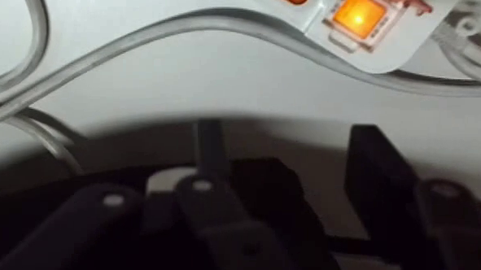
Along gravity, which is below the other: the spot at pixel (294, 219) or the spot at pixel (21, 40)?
The spot at pixel (21, 40) is lower.

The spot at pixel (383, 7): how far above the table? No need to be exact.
It's 4 centimeters up.

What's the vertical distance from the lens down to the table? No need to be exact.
It's 34 centimeters up.

